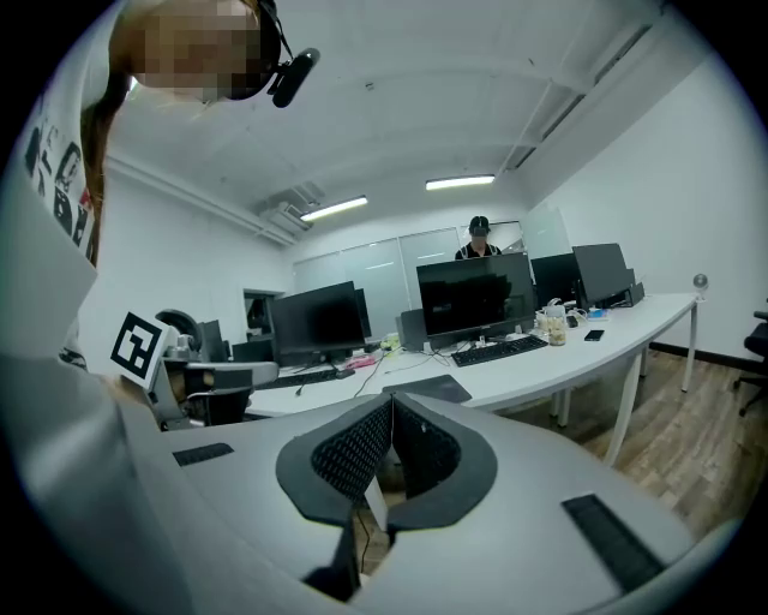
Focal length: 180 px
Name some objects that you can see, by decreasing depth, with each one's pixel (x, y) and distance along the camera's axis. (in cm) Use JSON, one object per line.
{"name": "black cap", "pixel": [479, 226], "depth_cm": 142.8}
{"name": "black computer monitor", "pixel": [363, 309], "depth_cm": 130.7}
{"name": "black computer monitor", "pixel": [251, 351], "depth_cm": 106.2}
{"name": "black computer monitor", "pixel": [327, 318], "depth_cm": 96.2}
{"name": "pink object", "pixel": [360, 362], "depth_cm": 93.0}
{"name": "black computer monitor", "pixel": [472, 294], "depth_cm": 85.1}
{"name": "black keyboard", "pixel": [301, 380], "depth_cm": 78.8}
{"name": "black keyboard", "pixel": [502, 350], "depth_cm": 71.1}

